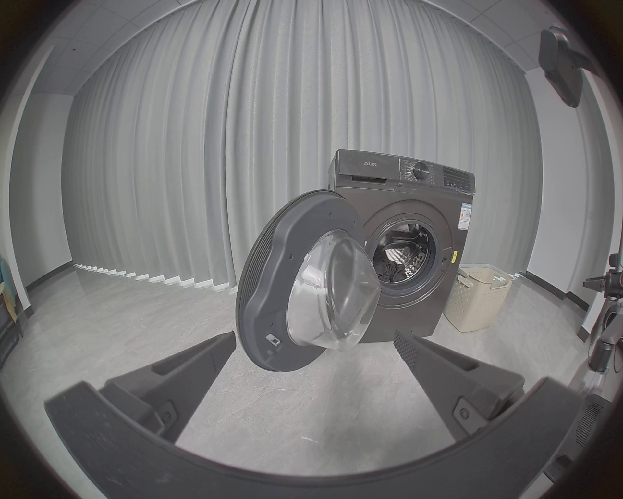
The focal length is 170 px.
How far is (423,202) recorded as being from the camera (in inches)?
21.06

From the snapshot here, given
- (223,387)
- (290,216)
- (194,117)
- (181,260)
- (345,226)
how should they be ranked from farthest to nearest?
1. (181,260)
2. (194,117)
3. (223,387)
4. (345,226)
5. (290,216)

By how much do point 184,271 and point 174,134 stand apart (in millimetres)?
1075

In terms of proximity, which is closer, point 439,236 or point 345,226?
point 345,226

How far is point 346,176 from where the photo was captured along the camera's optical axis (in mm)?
519

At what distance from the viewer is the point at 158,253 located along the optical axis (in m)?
1.15

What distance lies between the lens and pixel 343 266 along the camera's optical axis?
13.51 inches

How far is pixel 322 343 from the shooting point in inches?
11.83

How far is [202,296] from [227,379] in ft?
2.44

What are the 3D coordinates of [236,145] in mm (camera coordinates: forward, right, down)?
(925, -478, -664)

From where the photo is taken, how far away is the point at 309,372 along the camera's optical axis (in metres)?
0.62

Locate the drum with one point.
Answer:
(400, 263)

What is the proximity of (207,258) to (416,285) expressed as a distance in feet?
4.36

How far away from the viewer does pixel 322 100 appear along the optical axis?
2.700ft

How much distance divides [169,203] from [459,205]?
5.642 feet

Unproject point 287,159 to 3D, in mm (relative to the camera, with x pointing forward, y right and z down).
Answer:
(944, -140, -539)

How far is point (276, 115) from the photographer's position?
2.882 feet

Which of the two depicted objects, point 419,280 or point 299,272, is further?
point 419,280
